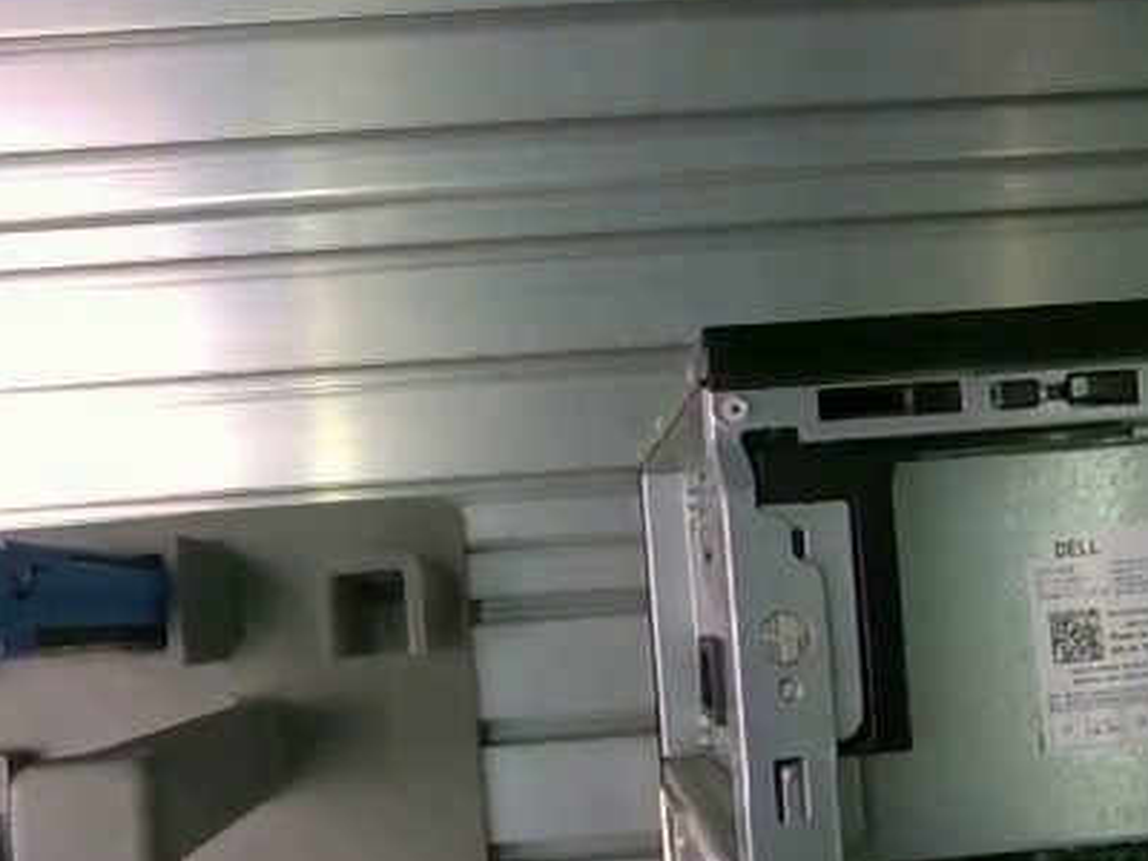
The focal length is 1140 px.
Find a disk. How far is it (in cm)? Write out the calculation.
Position in the image: (33, 598)
Opposite edges: (34, 546), (34, 652)
Apparent size = 652 - 546 = 106 px
Actual size ~ 2.3 cm
Distance from the camera = focal length * actual size / apparent size = 1140 * 2.3 / 106 = 24.7 cm
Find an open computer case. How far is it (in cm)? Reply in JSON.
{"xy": [782, 678], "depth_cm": 20.0}
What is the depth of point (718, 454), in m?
0.21
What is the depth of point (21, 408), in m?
0.37
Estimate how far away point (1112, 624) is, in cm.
21.7
